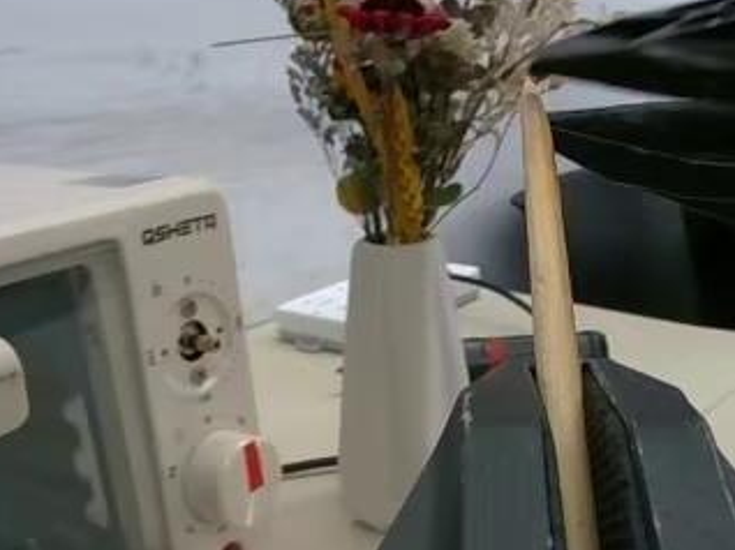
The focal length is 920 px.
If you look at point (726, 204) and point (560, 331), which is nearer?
point (560, 331)

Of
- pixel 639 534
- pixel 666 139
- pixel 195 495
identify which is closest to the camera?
pixel 639 534

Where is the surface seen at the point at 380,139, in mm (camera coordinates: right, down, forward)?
(5, -63, 434)

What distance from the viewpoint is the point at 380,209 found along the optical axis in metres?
0.457

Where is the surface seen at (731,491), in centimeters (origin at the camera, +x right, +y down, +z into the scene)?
(2.8, 1.7, 6.6)

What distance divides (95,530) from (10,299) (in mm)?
89

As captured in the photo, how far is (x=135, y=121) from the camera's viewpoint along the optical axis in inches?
29.29

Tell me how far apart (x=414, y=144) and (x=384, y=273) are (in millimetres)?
66

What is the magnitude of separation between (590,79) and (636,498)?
0.306 ft

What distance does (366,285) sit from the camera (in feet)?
1.529

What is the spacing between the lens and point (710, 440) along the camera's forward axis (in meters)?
0.071

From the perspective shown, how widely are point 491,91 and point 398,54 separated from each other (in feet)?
0.196

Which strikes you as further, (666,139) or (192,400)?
(192,400)

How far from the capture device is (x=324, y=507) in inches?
19.70

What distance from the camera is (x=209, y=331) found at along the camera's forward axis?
36.2 centimetres

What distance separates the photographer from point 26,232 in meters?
0.309

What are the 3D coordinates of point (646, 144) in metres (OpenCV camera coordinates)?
(0.042, -0.020, 0.137)

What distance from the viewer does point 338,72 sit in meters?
0.421

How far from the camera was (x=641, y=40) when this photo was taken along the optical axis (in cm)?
14.0

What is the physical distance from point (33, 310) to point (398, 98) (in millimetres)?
188

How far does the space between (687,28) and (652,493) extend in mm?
90

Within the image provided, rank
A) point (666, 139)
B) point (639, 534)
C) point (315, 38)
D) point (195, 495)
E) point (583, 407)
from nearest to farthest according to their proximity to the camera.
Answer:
point (639, 534), point (583, 407), point (666, 139), point (195, 495), point (315, 38)

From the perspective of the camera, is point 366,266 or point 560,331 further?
point 366,266
